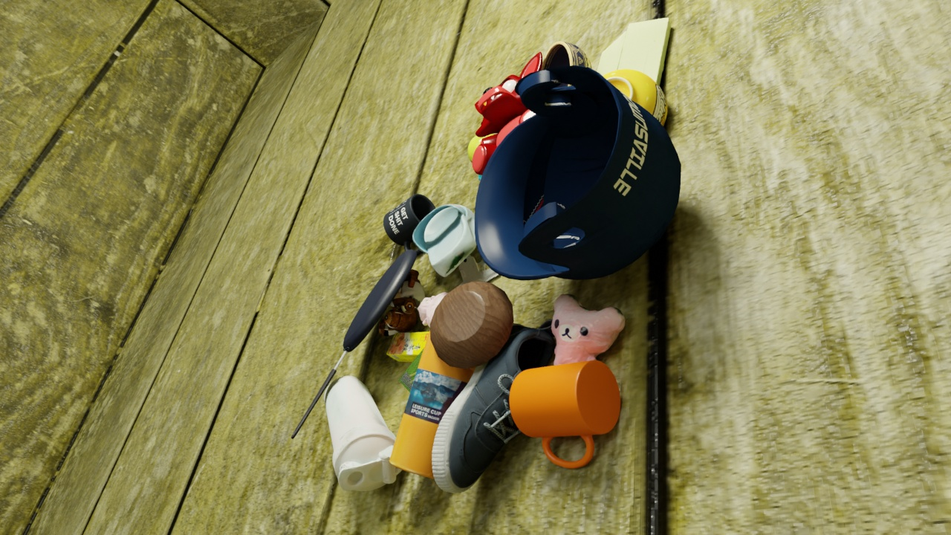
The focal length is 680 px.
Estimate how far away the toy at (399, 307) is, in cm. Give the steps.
Edges: (418, 272), (384, 335)
Physical size parallel to the image plane: about 12.1 cm
Apparent size = sqrt((418 - 384)^2 + (335 - 272)^2) = 72 px
Depth = focal length * physical size / apparent size = 680 * 12.1 / 72 = 114.3 cm
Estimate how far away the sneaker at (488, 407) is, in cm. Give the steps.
Edges: (550, 329), (437, 484)
Physical size parallel to the image plane: about 23.1 cm
Apparent size = sqrt((550 - 437)^2 + (484 - 329)^2) = 192 px
Depth = focal length * physical size / apparent size = 680 * 23.1 / 192 = 81.8 cm
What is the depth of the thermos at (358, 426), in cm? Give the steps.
Edges: (352, 375), (369, 491)
Physical size parallel to the image plane: about 17.2 cm
Apparent size = sqrt((369 - 352)^2 + (491 - 375)^2) = 117 px
Depth = focal length * physical size / apparent size = 680 * 17.2 / 117 = 100.0 cm
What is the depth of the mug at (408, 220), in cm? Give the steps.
Edges: (421, 194), (391, 240)
Physical size parallel to the image plane: about 10.2 cm
Apparent size = sqrt((421 - 391)^2 + (240 - 194)^2) = 55 px
Depth = focal length * physical size / apparent size = 680 * 10.2 / 55 = 126.1 cm
